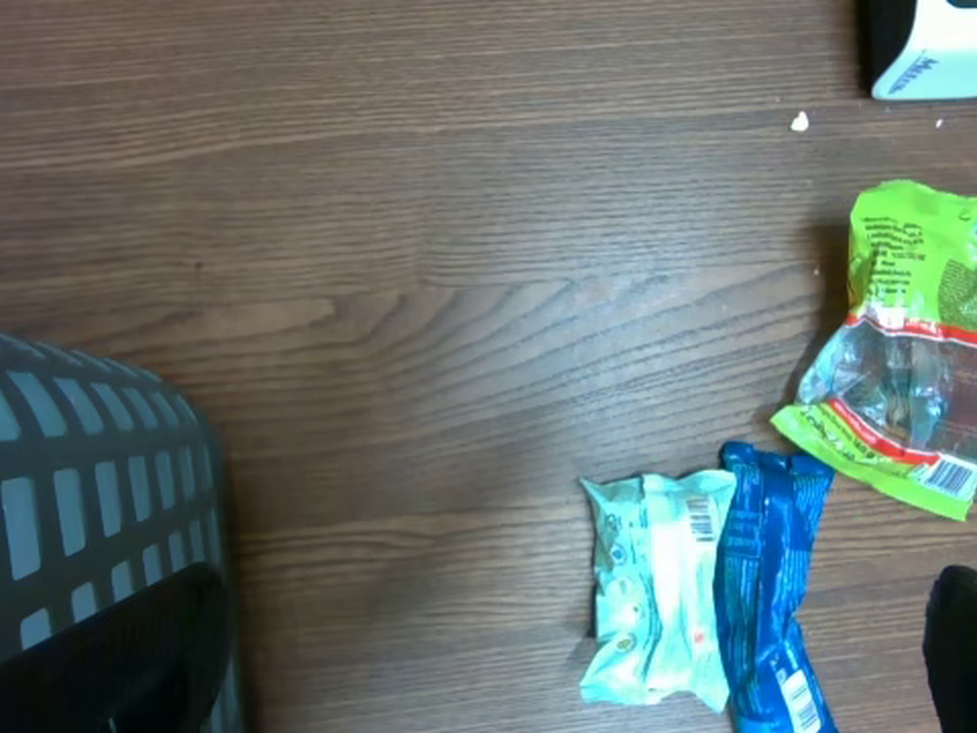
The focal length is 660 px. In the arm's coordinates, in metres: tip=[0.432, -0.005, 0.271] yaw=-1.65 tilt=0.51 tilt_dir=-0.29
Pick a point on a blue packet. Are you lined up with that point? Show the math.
Blue packet: at (772, 526)
Going straight down, the gripper lands at: (508, 446)
Gap right in the picture: about 0.142 m
Gap up in the picture: about -0.041 m
Picture right, in the arm's axes = (cos(yaw), sin(yaw)) = (cos(-1.65), sin(-1.65)) = (-0.079, -0.997)
Picture up, in the arm's axes = (-sin(yaw), cos(yaw)) = (0.997, -0.079)
Move = gap right * picture right + gap up * picture up = 0.142 * (-0.079, -0.997) + (-0.041) * (0.997, -0.079) = (-0.052, -0.138) m
Target = tip + move = (0.432, -0.005) + (-0.052, -0.138) = (0.380, -0.143) m
Distance to move = sqrt((-0.052)^2 + (-0.138)^2) = 0.147 m
Lined up (within 0.02 m)? 0.147 >= 0.02, so no
